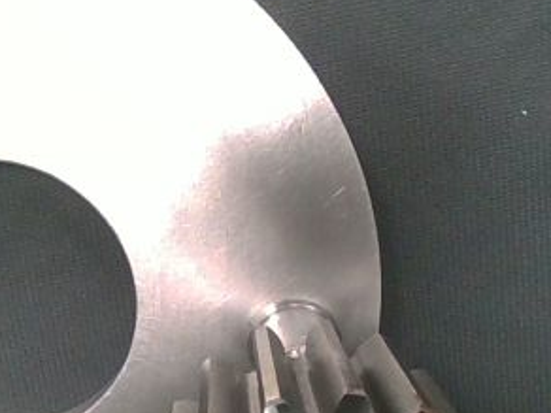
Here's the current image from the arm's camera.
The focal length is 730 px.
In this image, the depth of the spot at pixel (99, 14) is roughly 125 millimeters.
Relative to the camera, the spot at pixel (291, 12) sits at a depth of 131 millimeters.
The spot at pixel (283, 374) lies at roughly 95 millimeters from the camera.
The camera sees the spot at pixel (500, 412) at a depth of 144 millimeters.
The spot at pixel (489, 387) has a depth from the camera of 143 millimeters.
